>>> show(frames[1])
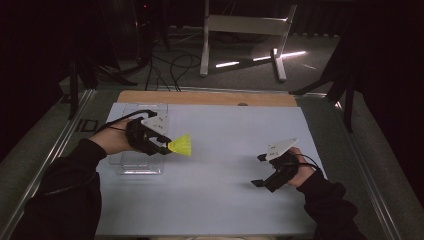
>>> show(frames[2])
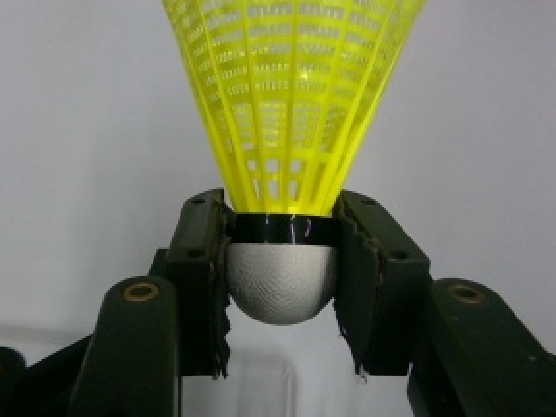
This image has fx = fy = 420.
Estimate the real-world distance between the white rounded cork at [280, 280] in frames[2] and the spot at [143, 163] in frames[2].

approx. 20.5 cm

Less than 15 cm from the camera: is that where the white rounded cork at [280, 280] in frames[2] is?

yep

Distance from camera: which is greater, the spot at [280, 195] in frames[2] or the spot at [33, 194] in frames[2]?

the spot at [33, 194] in frames[2]

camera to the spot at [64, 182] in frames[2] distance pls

approx. 26.7 cm

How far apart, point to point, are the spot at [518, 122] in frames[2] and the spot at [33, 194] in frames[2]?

approx. 31.6 cm

